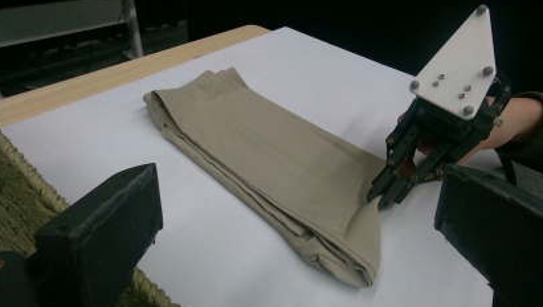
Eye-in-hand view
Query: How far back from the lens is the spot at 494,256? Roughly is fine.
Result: 0.07 m.
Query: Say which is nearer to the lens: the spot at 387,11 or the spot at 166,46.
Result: The spot at 387,11.
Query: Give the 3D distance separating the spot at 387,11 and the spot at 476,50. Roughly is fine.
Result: 0.97 m.
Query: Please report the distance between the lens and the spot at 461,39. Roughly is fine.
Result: 0.23 m.
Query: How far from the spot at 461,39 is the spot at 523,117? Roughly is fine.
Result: 0.15 m.
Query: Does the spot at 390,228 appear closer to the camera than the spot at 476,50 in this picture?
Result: No.
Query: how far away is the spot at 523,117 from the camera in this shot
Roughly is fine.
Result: 0.30 m.
